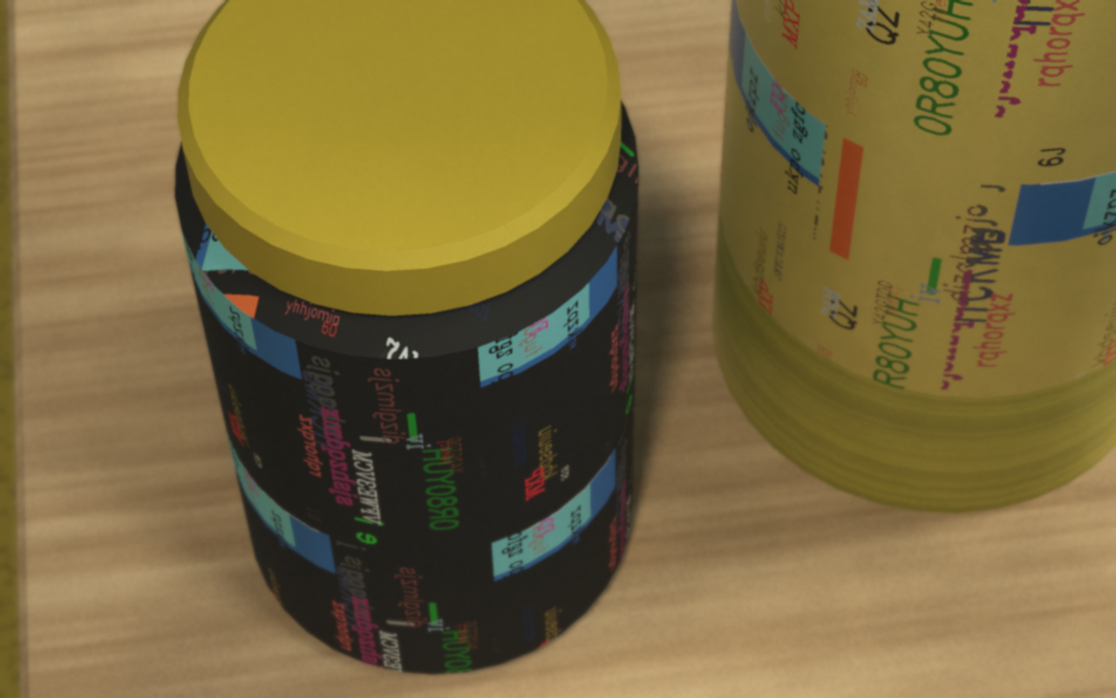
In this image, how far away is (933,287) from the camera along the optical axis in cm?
42.5

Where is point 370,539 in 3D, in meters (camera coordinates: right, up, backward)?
(-0.031, -0.031, -0.421)

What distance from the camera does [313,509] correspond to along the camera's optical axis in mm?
419

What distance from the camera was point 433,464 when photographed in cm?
40.0

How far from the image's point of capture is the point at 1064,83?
0.380 m

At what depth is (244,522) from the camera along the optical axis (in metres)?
0.484

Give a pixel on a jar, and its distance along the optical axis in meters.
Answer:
[418, 311], 0.371 meters

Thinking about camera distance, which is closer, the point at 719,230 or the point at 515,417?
the point at 515,417

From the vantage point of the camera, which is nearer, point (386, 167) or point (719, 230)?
point (386, 167)

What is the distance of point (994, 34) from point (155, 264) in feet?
0.685

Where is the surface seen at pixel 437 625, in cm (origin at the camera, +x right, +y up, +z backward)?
(-2.1, -4.8, -44.3)

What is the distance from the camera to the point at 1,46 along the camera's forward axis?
1.488 m

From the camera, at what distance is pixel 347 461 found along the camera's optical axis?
0.401m

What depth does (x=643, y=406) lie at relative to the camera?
498mm

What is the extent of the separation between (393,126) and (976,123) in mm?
89

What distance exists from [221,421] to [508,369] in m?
0.127

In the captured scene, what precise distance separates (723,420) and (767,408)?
0.55 inches

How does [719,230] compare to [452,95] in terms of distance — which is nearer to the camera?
[452,95]
